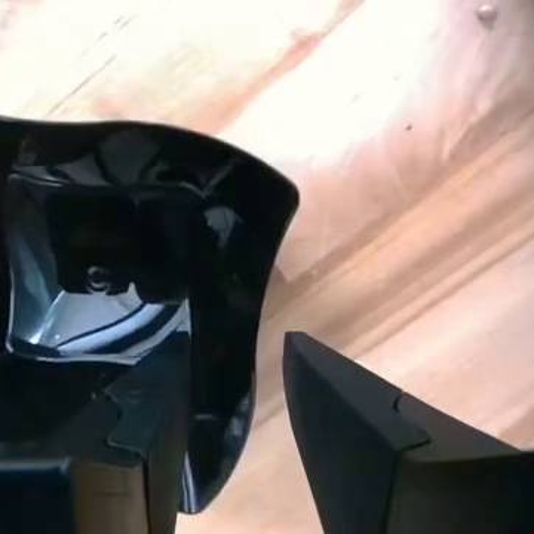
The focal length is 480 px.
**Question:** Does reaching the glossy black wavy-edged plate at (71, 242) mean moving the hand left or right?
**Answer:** left

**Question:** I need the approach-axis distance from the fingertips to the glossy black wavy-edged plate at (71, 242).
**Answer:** ~27 mm

